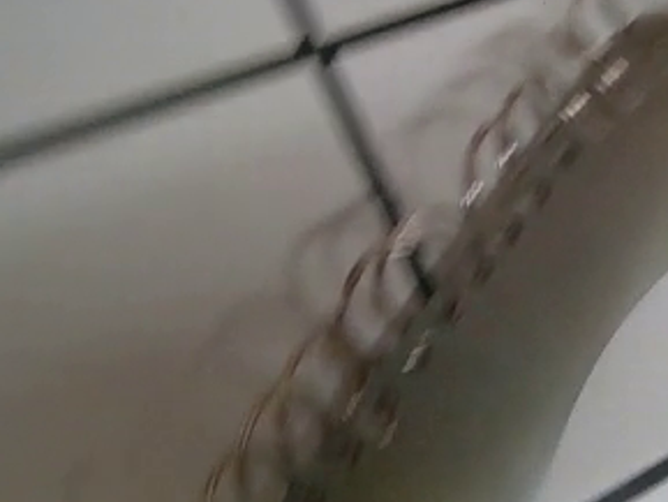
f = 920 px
What's the camera depth reading for the spot at (250, 491) (mm)?
157mm
How far away from the viewer does the spot at (165, 251) sit (mm)?
163mm
Please report the distance between the lens and the spot at (257, 160). [mm]
169mm
